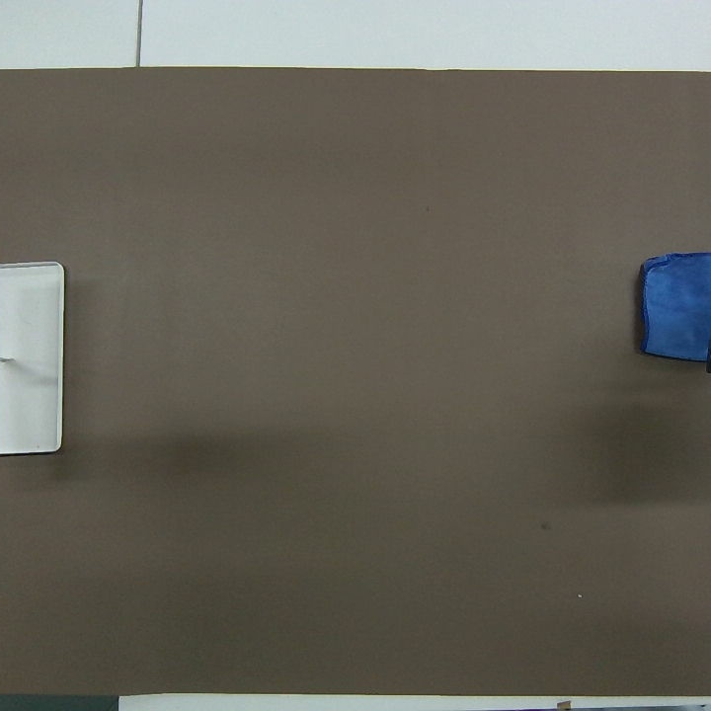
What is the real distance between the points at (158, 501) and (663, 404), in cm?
64.1
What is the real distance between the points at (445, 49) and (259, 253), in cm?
37.0
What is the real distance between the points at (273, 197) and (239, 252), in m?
0.08
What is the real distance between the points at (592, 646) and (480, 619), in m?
0.14
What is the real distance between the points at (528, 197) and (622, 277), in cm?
16.0
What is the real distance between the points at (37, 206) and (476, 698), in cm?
83.1
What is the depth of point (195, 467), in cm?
84.3
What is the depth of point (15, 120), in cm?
89.1
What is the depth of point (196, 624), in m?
0.82
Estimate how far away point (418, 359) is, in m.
0.85
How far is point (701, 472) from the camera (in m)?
0.84
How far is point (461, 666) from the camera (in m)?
0.81
